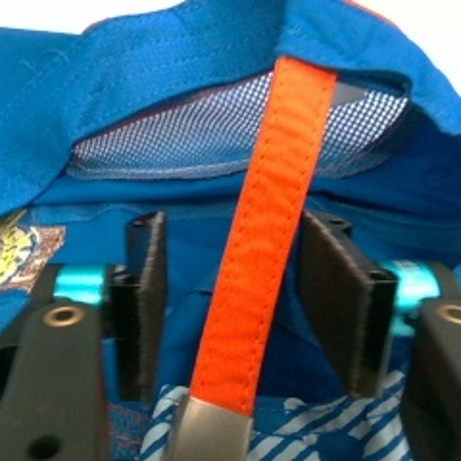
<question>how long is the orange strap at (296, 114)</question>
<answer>7.3cm</answer>
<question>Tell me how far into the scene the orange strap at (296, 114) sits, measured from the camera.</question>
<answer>8.2cm</answer>
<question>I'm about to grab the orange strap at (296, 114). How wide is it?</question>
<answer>1.2cm</answer>
